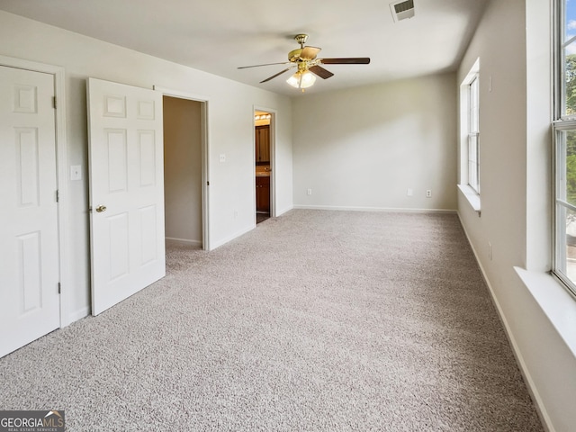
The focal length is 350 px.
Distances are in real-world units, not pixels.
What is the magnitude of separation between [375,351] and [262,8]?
2.70m

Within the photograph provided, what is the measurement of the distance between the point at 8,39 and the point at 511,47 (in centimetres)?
334

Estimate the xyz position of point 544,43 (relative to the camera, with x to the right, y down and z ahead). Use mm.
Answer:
(1333, -894, 1790)

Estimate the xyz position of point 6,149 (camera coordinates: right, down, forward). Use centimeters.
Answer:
(-189, -44, 231)

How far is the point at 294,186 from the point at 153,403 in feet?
20.8

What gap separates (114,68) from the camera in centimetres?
321

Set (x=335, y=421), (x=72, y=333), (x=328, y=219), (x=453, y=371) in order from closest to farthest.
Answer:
(x=335, y=421) → (x=453, y=371) → (x=72, y=333) → (x=328, y=219)

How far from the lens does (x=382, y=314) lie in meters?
2.72

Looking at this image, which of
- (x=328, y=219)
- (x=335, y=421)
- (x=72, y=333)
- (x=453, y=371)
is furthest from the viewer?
(x=328, y=219)

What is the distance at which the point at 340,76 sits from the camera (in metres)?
5.64

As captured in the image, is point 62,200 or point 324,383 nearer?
point 324,383

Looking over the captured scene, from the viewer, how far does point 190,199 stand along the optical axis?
502 cm

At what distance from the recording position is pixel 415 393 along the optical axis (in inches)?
71.1

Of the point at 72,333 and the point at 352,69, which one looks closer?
the point at 72,333

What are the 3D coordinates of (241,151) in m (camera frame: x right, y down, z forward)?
(-0.74, -1.03, 5.54)

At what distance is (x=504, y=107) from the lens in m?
2.40

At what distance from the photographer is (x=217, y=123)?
4.85 m

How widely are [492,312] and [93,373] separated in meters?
2.79

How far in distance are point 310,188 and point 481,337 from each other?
563 cm

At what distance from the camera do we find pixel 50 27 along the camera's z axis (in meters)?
2.65

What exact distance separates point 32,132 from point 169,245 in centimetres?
277

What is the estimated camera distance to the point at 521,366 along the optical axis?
6.31 ft

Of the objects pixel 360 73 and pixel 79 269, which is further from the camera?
pixel 360 73
